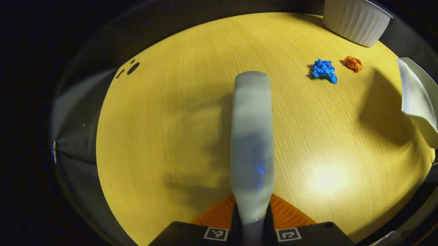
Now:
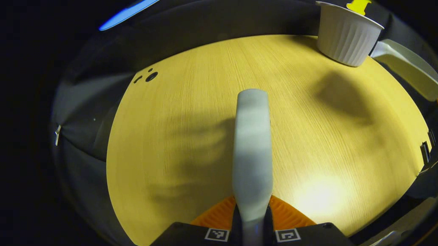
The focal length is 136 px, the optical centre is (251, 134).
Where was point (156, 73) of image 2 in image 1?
[138, 63]
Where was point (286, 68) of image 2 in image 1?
[291, 46]
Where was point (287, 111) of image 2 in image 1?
[299, 96]
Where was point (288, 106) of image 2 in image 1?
[300, 90]
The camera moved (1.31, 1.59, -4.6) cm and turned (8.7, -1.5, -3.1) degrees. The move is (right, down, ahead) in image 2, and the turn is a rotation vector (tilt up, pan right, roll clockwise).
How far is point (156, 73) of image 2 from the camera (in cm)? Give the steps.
In image 1: (138, 63)
Lens distortion: too large to triangulate
Depth by eye ≈ 34.2 cm
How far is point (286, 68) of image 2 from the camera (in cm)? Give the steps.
In image 1: (291, 46)
Lens distortion: too large to triangulate
Depth by eye ≈ 29.6 cm
